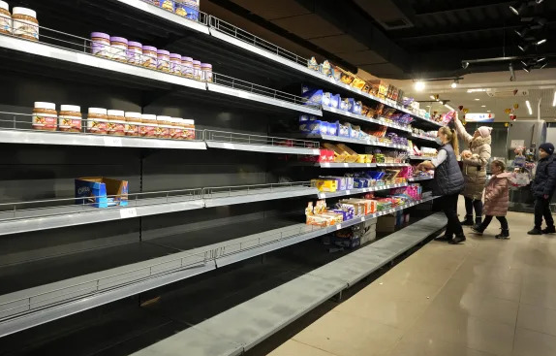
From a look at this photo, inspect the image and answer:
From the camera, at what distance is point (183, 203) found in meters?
2.06

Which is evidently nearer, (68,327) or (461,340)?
(68,327)

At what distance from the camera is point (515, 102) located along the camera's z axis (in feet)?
44.4

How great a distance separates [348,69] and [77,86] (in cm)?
686

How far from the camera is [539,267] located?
4.59 metres

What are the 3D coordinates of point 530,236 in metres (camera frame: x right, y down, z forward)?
(4.45, 1.03, 6.48)

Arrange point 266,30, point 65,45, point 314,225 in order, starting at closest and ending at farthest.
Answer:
point 65,45 → point 314,225 → point 266,30

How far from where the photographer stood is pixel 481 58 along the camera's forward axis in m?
8.08

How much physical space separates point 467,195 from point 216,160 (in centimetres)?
588

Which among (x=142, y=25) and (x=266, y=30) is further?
(x=266, y=30)

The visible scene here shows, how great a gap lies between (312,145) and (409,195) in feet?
10.2

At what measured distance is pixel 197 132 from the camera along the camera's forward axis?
281 cm

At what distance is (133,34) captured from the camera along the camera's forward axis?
2.22m

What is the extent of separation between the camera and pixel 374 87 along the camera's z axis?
4.50 meters

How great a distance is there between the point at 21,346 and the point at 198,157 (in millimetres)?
1607

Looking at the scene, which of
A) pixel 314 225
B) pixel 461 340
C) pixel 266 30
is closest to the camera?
pixel 461 340

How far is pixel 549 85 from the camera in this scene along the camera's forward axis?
9.09 meters

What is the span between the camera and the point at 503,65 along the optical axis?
27.1 ft

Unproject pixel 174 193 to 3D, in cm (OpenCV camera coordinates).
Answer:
(-75, 11, 261)

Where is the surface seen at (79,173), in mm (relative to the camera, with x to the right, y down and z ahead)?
(-1176, -29, 2123)

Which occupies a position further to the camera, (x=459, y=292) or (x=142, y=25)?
(x=459, y=292)

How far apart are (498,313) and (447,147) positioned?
120 inches

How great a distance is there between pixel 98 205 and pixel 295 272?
205 cm
